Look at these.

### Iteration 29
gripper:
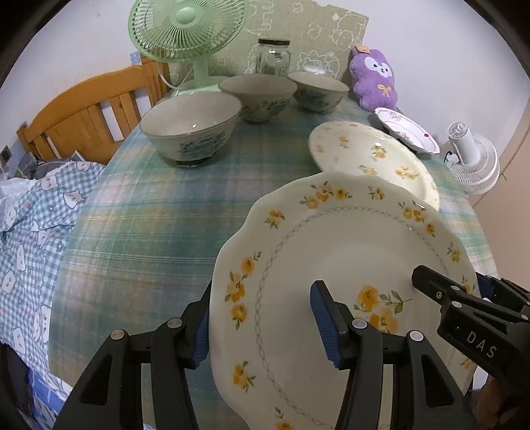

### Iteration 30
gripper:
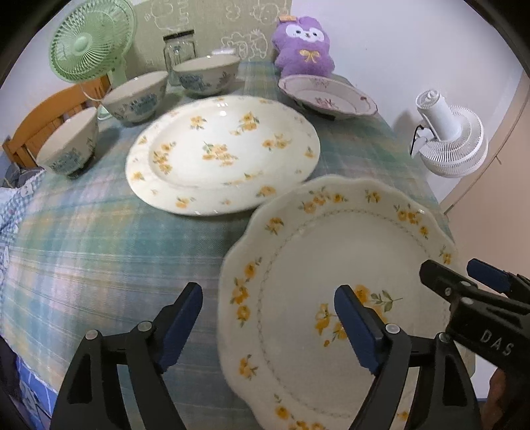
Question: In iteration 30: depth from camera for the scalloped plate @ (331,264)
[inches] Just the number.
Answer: 5.9

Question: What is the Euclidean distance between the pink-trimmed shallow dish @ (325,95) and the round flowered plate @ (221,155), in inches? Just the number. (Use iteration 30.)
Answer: 10.3

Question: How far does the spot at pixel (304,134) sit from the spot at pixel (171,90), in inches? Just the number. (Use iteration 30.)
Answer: 14.2

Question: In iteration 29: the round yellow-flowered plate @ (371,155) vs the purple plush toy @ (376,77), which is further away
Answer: purple plush toy

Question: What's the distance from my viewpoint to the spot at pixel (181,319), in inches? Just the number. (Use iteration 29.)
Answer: 3.0

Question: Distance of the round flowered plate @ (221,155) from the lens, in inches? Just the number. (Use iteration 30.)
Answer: 8.2

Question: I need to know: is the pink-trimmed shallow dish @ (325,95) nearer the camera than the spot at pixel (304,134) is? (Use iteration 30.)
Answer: No.

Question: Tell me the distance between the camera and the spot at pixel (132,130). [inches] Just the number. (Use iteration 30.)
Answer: 10.0

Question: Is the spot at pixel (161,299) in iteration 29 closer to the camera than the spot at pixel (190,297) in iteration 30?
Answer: No.

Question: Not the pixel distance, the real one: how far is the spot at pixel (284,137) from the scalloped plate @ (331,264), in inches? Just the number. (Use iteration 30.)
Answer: 5.7

